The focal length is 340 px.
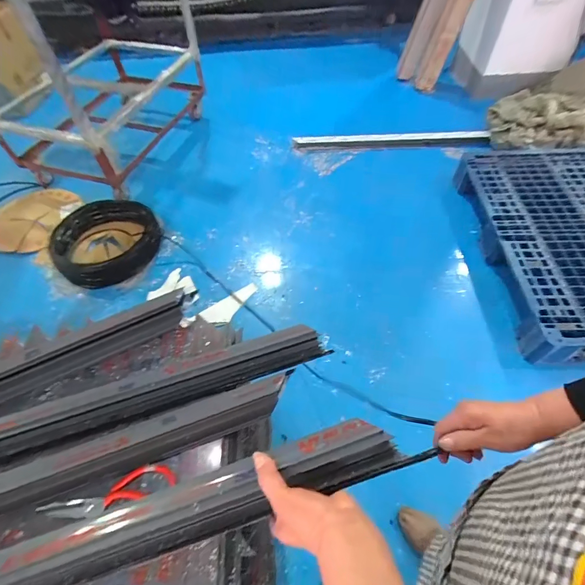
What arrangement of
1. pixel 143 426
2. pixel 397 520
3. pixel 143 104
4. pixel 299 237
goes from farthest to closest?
1. pixel 143 104
2. pixel 299 237
3. pixel 397 520
4. pixel 143 426

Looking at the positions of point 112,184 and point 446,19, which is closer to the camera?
point 112,184

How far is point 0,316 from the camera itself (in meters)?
1.749

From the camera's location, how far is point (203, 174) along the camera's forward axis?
1.951 metres

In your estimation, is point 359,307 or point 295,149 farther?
point 295,149

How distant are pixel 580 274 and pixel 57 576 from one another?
1.657 m

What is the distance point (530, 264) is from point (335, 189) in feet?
3.189

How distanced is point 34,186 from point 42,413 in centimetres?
183.6

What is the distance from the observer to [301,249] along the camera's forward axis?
1664mm

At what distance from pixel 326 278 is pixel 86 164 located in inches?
60.69

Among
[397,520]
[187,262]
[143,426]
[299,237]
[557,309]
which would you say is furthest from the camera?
[299,237]

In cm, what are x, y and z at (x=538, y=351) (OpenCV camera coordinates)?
(88.8, 21.2, 124.6)

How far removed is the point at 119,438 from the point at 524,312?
1389mm

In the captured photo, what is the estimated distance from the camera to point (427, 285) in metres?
1.428

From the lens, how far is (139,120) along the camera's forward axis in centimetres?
193.6

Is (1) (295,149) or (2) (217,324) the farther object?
(1) (295,149)

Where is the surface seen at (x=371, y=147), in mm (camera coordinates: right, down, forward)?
(450, -829, 1974)

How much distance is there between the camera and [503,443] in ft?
1.221

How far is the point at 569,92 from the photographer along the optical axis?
1.843 m

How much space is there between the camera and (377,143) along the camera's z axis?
77.24 inches

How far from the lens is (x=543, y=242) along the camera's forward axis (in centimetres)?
138.5

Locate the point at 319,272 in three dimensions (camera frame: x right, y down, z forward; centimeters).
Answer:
(12.4, -9.0, 157.6)

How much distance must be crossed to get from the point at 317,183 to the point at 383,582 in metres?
1.783
